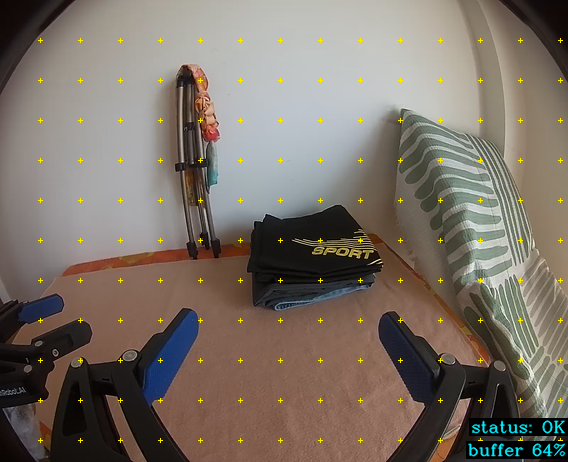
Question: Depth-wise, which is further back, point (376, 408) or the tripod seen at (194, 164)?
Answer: The tripod seen at (194, 164)

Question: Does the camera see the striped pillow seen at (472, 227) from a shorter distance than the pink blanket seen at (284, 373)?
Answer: No

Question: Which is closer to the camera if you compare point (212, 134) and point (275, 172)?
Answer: Point (212, 134)

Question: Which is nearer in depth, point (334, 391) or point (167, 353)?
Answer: Point (167, 353)

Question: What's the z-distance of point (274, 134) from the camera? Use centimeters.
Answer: 49.0 centimeters

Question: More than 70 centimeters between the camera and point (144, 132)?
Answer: No

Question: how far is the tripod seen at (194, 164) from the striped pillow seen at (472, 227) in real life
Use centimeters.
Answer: 68.4 centimeters

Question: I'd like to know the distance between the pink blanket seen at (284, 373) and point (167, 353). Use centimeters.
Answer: 26.3 centimeters

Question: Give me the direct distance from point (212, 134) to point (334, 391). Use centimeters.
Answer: 55.6 centimeters

